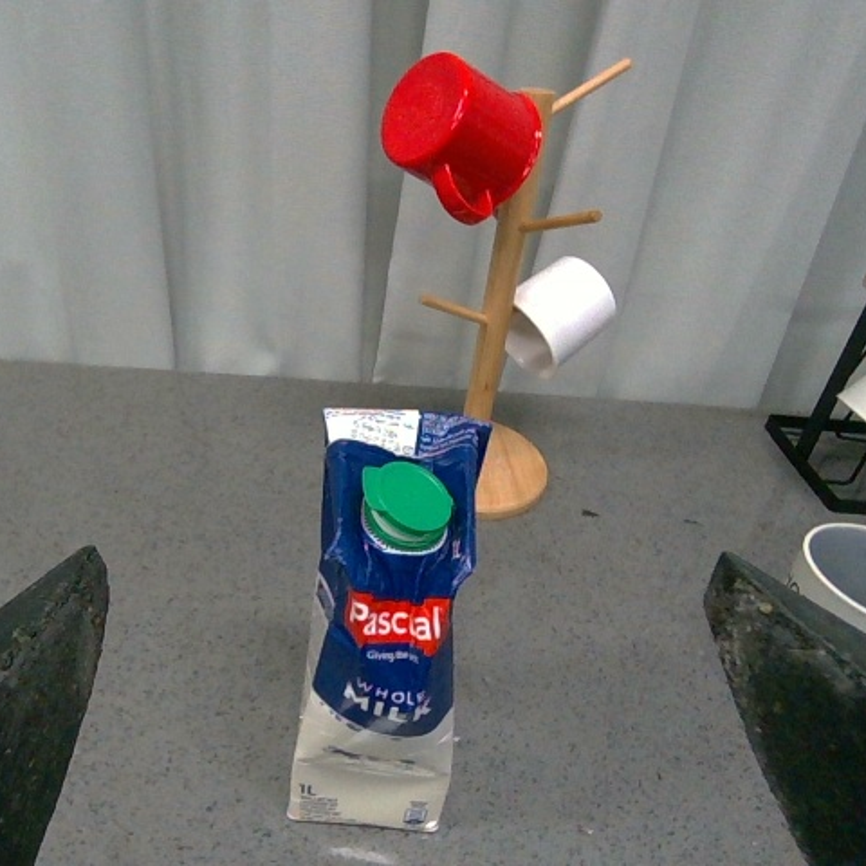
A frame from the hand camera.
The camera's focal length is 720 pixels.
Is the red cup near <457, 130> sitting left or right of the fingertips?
right
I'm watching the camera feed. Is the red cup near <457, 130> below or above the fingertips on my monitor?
above
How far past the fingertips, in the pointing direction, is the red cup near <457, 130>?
about 343 mm
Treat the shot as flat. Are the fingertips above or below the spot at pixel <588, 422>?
below
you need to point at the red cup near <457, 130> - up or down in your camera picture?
up
